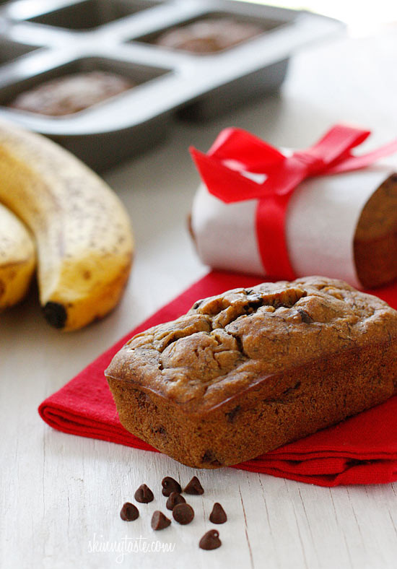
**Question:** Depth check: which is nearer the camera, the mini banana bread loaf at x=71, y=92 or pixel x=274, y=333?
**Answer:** pixel x=274, y=333

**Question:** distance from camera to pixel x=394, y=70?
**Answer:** 97.8 cm

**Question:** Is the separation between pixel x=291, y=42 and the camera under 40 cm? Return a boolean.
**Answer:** false

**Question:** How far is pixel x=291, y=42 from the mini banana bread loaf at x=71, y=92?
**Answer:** 18.3 cm

